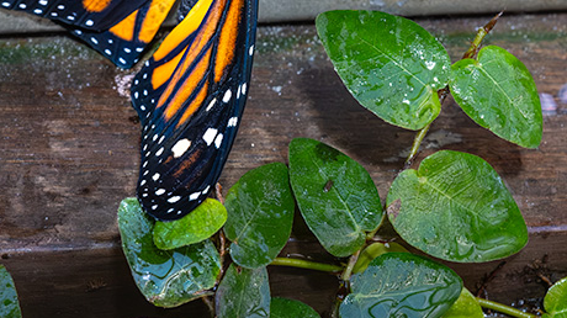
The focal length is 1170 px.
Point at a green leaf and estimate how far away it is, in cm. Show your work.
Pixel: (456, 210)
Edges: (392, 185), (528, 237)
Span in pixels = sqrt((528 - 392)^2 + (237 - 185)^2) = 146 px
Actual span ≈ 2.2 cm
Depth = focal length * actual span / span in pixels = 1170 * 2.2 / 146 = 17.6 cm
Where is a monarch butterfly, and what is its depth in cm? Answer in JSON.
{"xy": [132, 14], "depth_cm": 20.5}
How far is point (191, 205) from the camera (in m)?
0.178
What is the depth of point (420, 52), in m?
0.184
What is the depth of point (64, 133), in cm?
20.2
